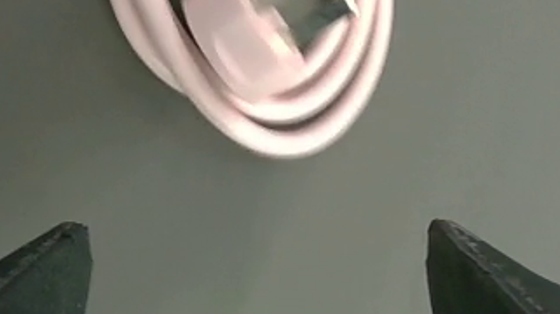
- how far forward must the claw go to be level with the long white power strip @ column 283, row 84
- approximately 0.059 m
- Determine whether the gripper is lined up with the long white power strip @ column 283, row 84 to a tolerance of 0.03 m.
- yes
